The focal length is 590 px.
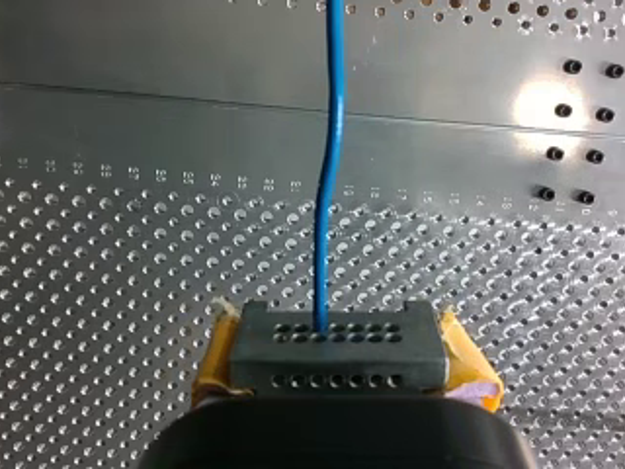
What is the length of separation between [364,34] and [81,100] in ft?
0.67

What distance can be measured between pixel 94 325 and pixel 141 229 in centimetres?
9.1

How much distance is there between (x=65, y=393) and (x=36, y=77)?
25.3cm

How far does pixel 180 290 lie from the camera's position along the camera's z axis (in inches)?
18.28

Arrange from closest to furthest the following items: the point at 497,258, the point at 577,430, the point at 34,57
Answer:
the point at 34,57, the point at 497,258, the point at 577,430

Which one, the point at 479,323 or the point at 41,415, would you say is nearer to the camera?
the point at 479,323

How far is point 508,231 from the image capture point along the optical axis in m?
0.45

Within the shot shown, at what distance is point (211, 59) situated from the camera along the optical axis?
416 millimetres

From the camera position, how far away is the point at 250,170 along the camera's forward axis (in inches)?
17.23

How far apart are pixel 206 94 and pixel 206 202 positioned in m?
0.08

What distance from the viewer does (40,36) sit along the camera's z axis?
1.359 feet

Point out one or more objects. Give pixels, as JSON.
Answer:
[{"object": "dark perforated block", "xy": [336, 368]}]

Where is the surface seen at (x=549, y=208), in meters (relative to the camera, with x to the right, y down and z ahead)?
(0.179, -0.020, 0.441)

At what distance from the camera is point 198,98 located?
1.393ft

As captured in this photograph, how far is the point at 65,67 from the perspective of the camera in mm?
420

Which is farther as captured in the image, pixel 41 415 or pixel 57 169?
pixel 41 415

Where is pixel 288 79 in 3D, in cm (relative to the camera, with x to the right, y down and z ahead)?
(-1.7, -10.9, 41.9)

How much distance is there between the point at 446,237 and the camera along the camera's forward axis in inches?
17.66
